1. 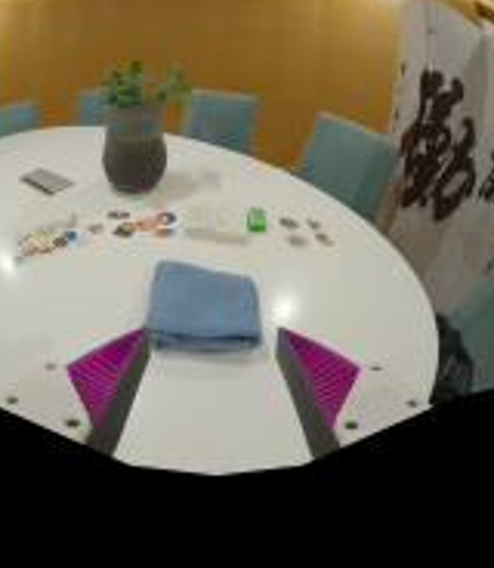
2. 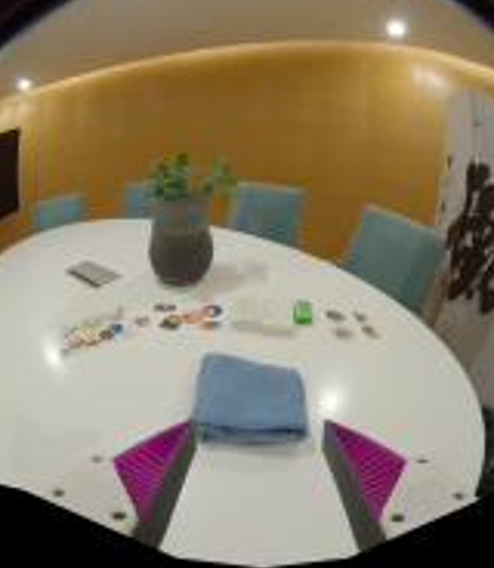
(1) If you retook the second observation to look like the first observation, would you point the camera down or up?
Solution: down
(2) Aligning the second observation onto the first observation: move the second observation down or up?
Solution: up
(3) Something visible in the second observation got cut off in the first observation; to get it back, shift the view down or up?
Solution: up
